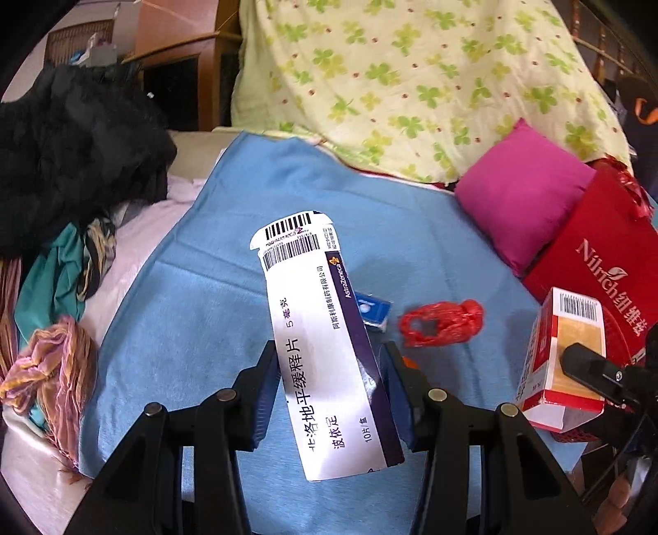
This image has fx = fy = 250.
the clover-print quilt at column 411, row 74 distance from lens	27.1 inches.
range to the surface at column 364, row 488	8.0 inches.
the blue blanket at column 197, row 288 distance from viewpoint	13.8 inches.
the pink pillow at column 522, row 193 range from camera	17.2 inches.
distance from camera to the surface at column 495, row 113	22.8 inches.
